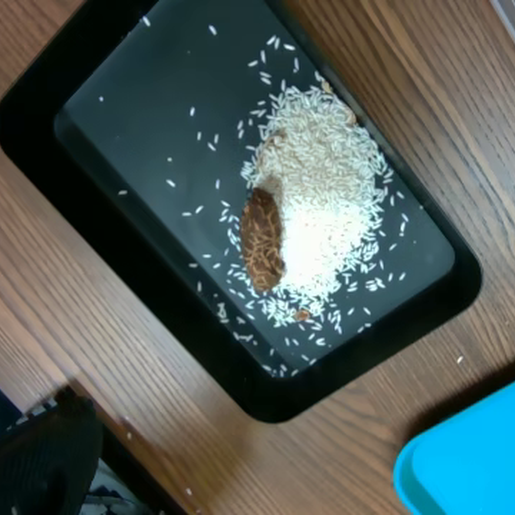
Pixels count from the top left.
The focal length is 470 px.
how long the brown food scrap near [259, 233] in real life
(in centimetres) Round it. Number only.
7
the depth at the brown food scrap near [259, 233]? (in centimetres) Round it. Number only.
29
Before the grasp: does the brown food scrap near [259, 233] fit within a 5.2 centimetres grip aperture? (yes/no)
yes
